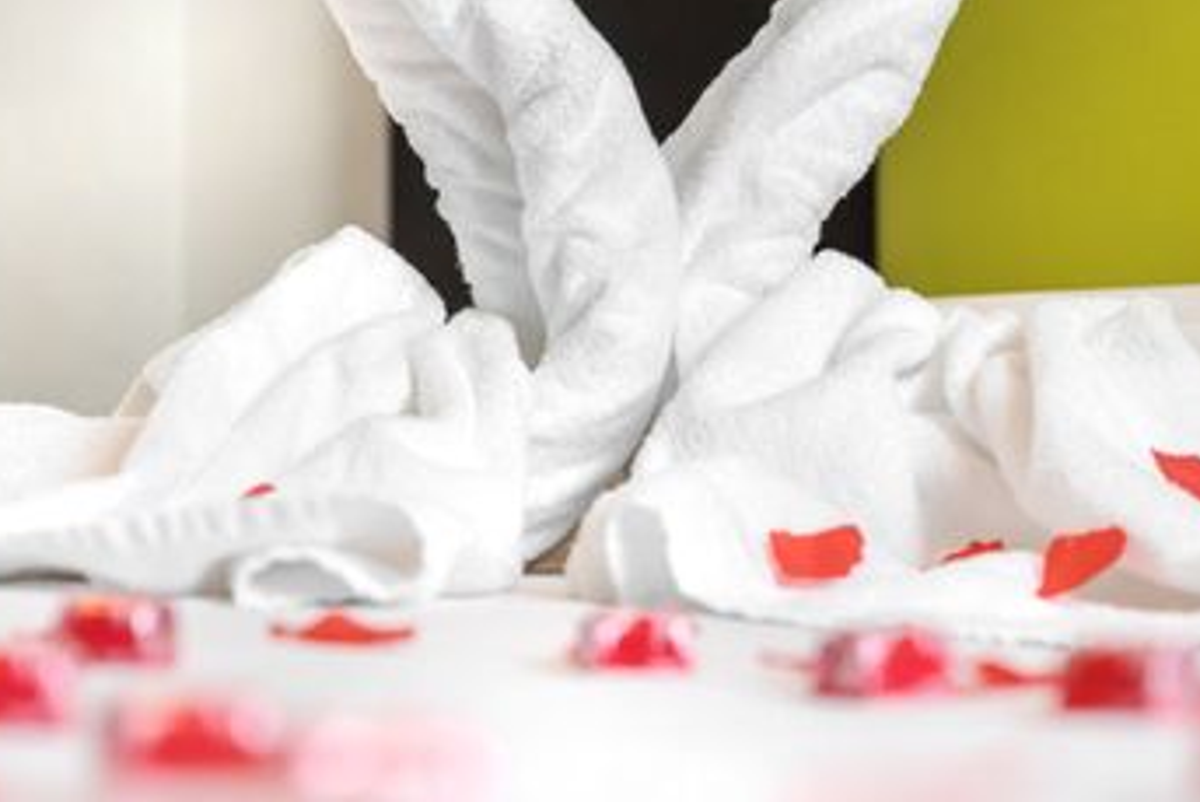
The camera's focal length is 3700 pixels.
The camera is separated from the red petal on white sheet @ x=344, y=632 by 1.29 metres.
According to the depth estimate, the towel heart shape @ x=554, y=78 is 1.61 metres from the camera.
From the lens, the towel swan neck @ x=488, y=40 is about 1.62 metres away.
